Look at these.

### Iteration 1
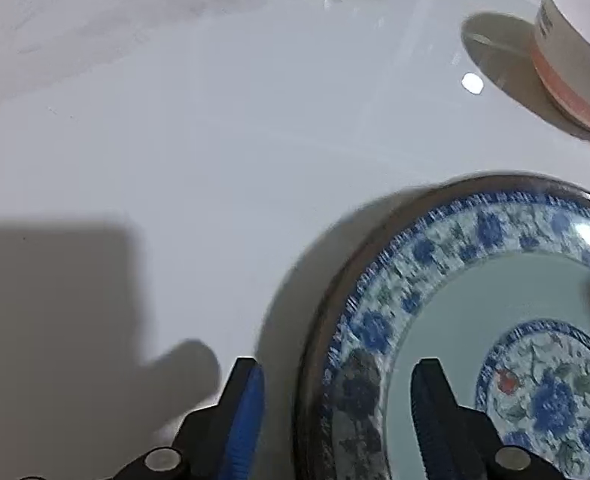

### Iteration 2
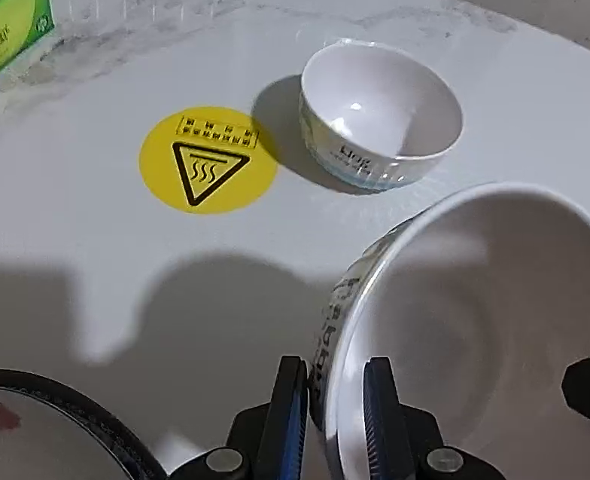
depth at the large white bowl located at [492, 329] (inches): 6.4
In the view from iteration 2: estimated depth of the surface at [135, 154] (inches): 12.3
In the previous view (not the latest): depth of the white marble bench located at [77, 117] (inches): 8.0
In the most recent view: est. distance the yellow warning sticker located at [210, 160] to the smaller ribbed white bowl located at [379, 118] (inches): 5.5
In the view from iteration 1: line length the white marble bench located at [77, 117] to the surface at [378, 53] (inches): 6.6
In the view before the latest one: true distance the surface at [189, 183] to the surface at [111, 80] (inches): 3.3
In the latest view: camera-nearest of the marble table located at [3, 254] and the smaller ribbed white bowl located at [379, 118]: marble table
